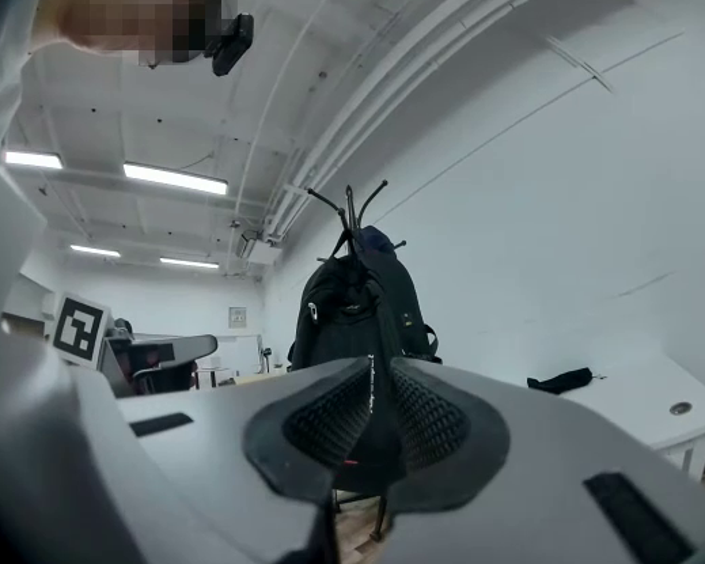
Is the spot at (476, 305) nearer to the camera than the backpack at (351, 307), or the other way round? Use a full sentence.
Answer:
Of the backpack at (351, 307) and the spot at (476, 305), the shallower in depth is the backpack at (351, 307).
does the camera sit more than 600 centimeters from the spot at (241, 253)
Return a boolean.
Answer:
false
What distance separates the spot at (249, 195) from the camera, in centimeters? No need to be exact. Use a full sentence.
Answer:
The distance between the lens and the spot at (249, 195) is 304 centimeters.
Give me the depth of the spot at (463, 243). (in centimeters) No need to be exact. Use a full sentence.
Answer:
The spot at (463, 243) lies at roughly 108 centimeters from the camera.
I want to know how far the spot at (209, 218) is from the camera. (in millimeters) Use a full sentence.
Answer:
The estimated depth of the spot at (209, 218) from the camera is 3258 millimeters.
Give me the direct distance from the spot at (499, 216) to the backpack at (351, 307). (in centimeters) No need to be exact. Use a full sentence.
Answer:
Measured point to point, the spot at (499, 216) and the backpack at (351, 307) are 98 centimeters apart.
